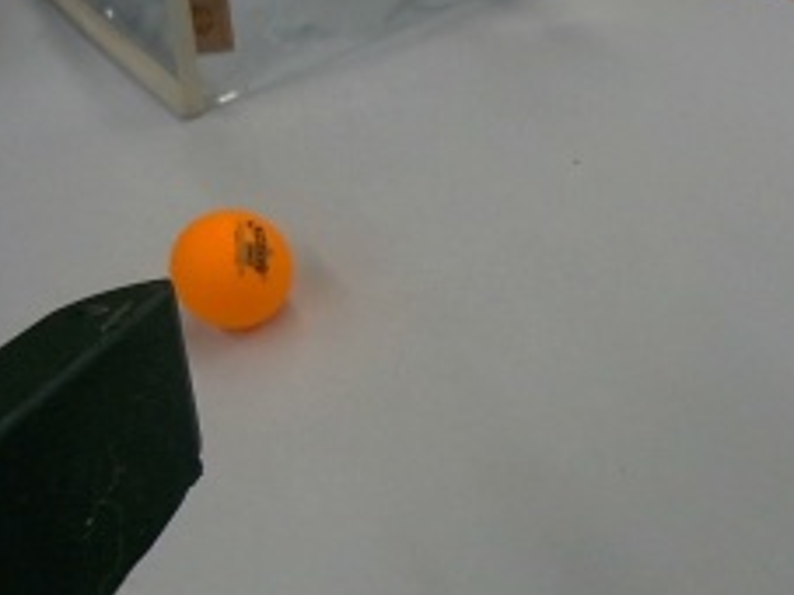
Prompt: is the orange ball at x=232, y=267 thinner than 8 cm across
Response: Yes.

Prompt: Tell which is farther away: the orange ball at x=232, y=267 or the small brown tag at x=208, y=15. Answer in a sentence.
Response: The small brown tag is farther.

